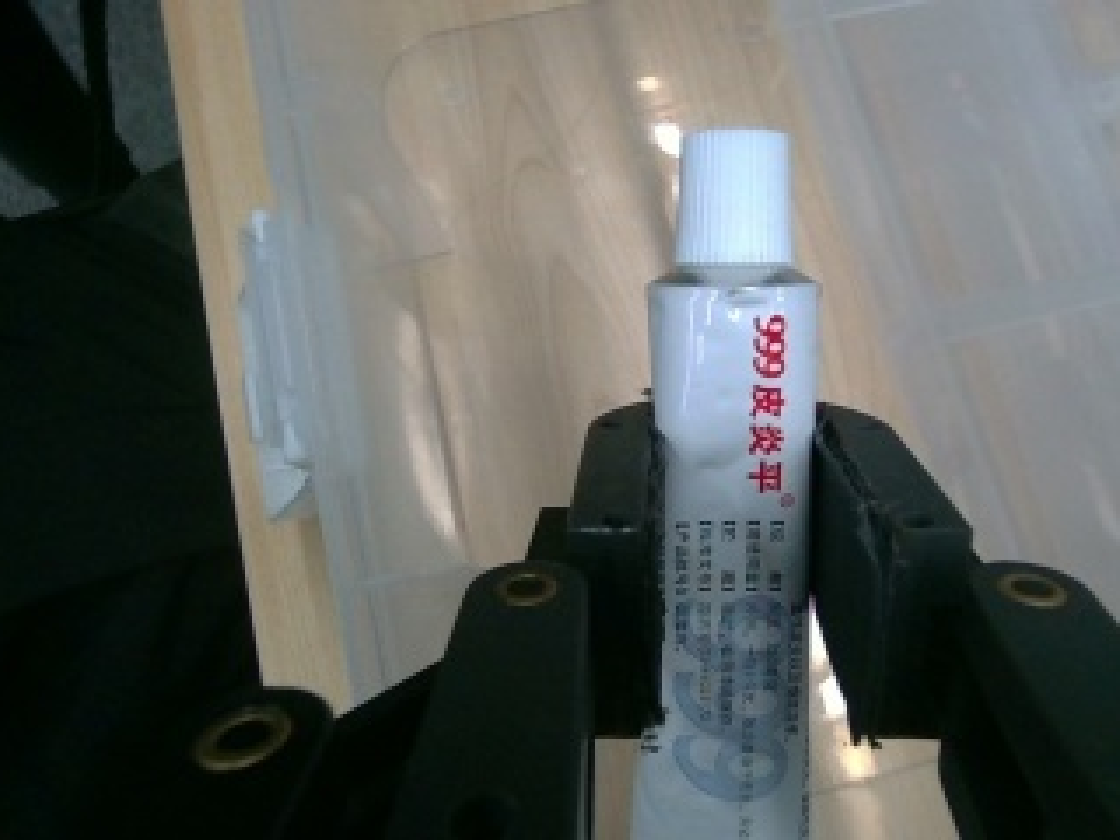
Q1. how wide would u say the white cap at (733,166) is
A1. about 1.4 centimetres

